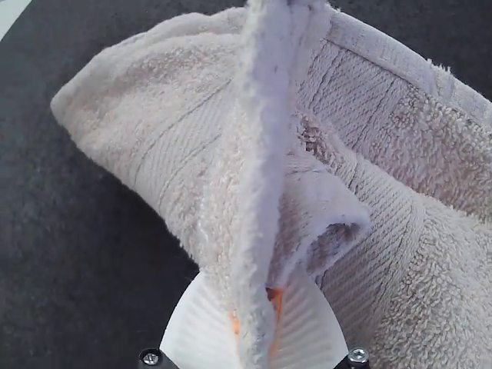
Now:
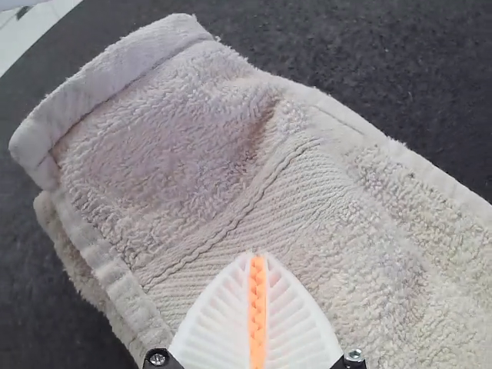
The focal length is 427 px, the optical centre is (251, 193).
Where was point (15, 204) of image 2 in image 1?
[29, 142]
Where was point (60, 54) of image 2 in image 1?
[44, 26]
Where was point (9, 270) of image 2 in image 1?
[31, 191]
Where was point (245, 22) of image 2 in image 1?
out of view
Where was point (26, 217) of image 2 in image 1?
[40, 148]
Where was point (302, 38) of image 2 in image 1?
out of view
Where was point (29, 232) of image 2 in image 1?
[45, 157]
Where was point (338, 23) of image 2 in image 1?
out of view
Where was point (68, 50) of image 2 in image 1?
[51, 21]
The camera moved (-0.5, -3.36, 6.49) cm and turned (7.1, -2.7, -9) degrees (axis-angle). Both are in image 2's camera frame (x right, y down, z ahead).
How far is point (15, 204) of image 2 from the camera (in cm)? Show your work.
Same point in image 1: (29, 142)
Lens distortion: too large to triangulate
Depth by eye ≈ 21.3 cm
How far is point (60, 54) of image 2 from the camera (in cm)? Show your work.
Same point in image 1: (44, 26)
Lens distortion: too large to triangulate
Depth by eye ≈ 28.0 cm
